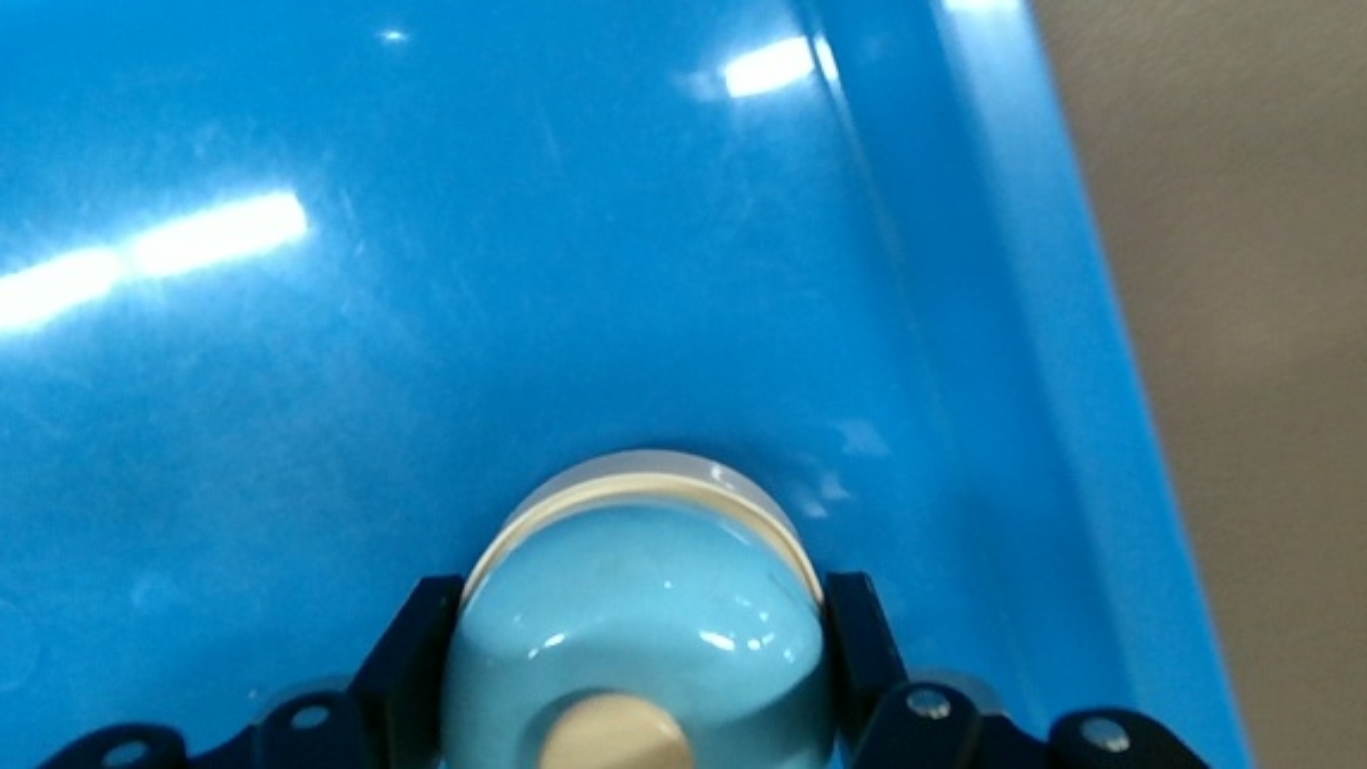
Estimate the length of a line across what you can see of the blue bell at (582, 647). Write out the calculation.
True size: about 5.3 cm
Opposite edges: (451, 647), (827, 647)
Apparent size = 827 - 451 = 376 px
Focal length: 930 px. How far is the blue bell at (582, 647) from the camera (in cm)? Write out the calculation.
Distance = focal length * true size / apparent size = 930 * 5.3 / 376 = 13.1 cm
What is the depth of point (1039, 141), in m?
0.132
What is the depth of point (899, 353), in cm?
16.3
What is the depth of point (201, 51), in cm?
15.7
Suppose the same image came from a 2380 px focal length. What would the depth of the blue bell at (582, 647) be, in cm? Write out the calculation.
Distance = focal length * true size / apparent size = 2380 * 5.3 / 376 = 33.5 cm
